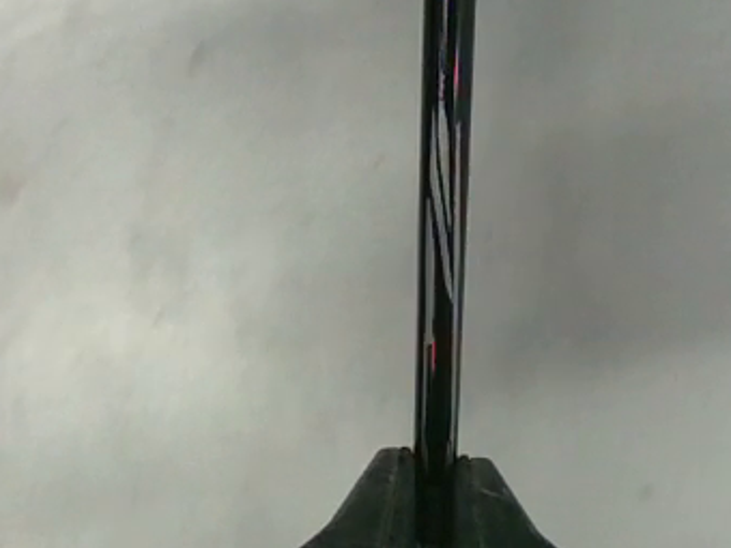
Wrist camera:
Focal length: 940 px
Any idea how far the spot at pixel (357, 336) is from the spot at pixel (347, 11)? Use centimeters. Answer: 6.1
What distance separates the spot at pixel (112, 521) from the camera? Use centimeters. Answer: 19.8
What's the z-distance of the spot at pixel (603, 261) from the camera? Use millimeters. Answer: 183
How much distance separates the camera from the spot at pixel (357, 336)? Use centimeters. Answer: 18.7
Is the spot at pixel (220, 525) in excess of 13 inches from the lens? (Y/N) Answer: N
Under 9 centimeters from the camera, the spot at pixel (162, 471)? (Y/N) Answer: N
